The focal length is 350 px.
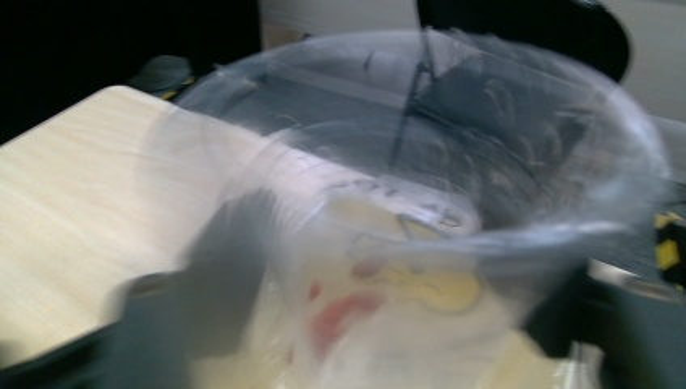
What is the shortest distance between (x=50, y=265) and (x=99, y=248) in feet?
0.147

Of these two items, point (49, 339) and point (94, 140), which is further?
point (94, 140)

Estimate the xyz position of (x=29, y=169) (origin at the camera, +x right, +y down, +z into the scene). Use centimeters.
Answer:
(-40.4, -3.2, 45.2)

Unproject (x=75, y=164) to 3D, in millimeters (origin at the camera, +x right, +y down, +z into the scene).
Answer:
(-352, -39, 459)

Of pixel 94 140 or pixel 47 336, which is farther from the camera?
pixel 94 140

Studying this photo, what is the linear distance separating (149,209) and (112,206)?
0.045 meters

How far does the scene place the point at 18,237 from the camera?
38.2 centimetres

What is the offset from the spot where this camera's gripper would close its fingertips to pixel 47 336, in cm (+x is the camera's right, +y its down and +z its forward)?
(-27.2, 12.0, 20.0)

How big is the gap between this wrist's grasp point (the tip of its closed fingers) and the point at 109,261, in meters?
0.362

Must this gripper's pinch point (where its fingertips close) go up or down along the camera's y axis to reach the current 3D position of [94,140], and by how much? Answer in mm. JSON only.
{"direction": "up", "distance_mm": 83}

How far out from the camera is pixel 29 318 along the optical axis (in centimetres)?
32.3

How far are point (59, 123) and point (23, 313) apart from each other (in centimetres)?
31.1

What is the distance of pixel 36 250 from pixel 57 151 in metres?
0.169

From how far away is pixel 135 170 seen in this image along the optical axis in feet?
1.484

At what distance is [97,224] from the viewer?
39.6 centimetres

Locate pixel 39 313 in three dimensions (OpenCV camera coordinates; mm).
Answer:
(-283, 112, 326)

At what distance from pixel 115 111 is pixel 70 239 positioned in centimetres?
24.0

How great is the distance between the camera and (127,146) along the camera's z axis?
483mm

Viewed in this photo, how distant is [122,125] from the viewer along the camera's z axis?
513 mm

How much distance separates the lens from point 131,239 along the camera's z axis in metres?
0.384

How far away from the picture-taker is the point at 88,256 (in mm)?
367

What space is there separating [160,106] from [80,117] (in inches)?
4.55

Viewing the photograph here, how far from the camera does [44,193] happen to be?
0.424m
